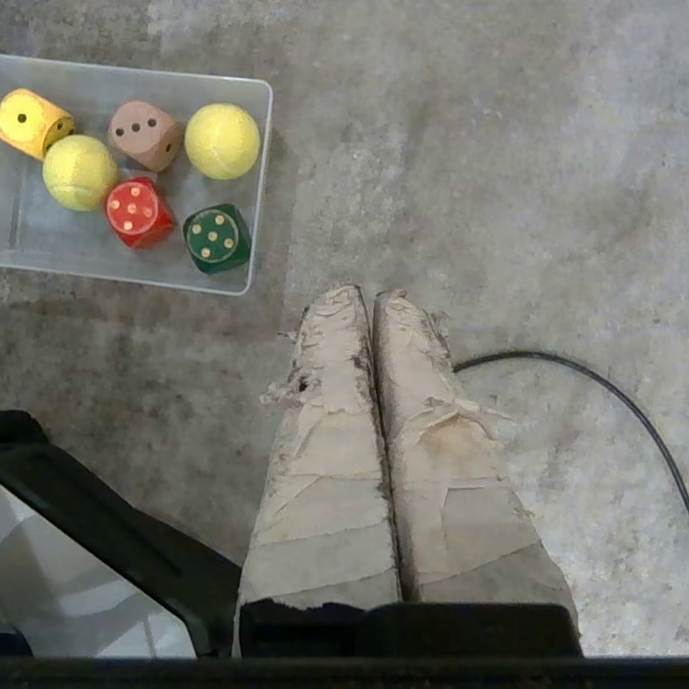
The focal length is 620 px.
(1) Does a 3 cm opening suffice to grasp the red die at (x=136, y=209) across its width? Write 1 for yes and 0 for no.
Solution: 0
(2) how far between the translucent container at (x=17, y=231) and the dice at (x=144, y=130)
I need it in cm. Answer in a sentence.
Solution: It's about 17.3 cm.
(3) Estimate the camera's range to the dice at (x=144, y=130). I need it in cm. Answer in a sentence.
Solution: The dice at (x=144, y=130) sits about 53.7 cm away.
